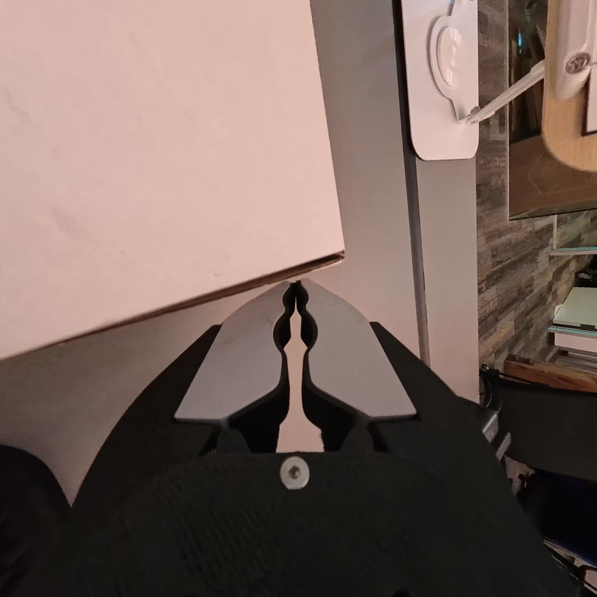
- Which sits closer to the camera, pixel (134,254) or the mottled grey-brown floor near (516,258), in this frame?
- Pixel (134,254) is in front.
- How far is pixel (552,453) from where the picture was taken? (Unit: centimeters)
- That's 83.5 centimeters.
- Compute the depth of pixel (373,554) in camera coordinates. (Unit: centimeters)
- Approximately 4.0 centimeters.
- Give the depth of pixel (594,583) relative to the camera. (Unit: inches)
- Pixel (594,583) sits about 81.7 inches away.
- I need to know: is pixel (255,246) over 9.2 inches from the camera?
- No.
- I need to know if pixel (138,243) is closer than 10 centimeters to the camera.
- Yes.
